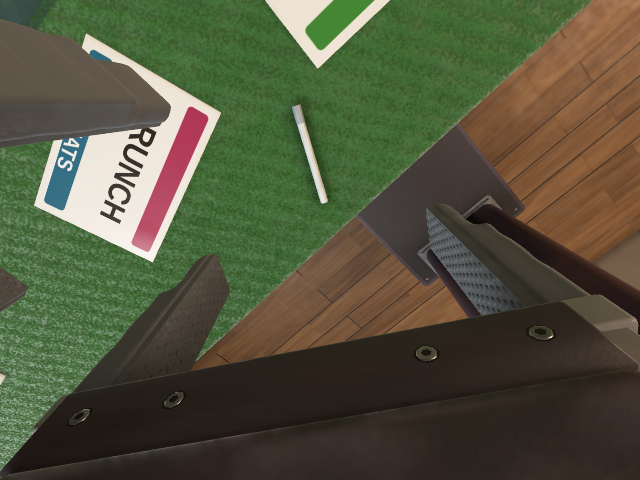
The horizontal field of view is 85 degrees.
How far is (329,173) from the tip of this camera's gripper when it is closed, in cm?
38.0

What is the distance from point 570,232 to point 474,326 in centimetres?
159.8

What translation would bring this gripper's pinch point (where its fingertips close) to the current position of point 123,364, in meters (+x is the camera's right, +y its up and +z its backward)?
(-0.061, -0.032, 0.080)

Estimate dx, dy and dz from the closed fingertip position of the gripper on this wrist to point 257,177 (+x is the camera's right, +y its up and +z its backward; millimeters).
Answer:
(-100, 104, -365)

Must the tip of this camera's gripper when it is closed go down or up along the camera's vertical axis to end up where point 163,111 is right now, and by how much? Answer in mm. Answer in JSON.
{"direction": "up", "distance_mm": 57}

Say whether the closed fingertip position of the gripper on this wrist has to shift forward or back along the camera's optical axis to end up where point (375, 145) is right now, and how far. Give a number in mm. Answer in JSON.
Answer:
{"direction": "forward", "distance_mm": 348}

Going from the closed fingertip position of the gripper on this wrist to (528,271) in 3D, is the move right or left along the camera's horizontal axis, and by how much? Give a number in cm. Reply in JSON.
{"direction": "right", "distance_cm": 5.8}

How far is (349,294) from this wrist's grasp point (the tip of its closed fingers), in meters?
1.292

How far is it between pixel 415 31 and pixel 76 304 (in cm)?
71.3

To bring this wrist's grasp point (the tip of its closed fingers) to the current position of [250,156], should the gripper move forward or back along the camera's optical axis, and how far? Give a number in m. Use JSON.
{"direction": "forward", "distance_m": 0.353}

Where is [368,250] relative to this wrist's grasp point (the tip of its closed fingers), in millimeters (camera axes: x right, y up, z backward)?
(189, -35, -1196)

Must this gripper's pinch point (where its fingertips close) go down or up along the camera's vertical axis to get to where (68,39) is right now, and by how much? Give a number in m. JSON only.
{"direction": "up", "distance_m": 0.065}

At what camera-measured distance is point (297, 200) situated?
1.851ft

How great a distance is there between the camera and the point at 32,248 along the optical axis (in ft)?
1.939

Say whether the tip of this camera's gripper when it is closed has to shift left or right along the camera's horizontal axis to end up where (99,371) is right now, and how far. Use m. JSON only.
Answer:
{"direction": "left", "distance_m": 0.068}

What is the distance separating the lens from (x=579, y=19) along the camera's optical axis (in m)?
1.098

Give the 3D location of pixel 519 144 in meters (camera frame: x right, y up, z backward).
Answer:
(0.704, 0.337, -1.237)

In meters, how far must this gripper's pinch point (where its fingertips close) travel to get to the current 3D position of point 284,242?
0.410

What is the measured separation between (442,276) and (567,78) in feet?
2.695

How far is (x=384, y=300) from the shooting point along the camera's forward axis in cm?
146.5
